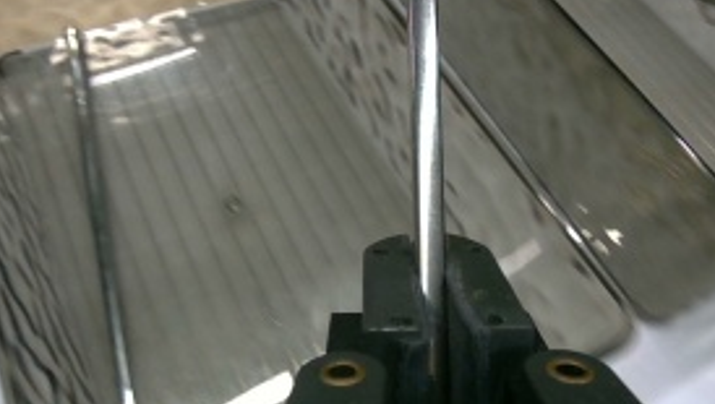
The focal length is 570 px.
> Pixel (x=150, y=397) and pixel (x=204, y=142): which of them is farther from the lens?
pixel (x=204, y=142)
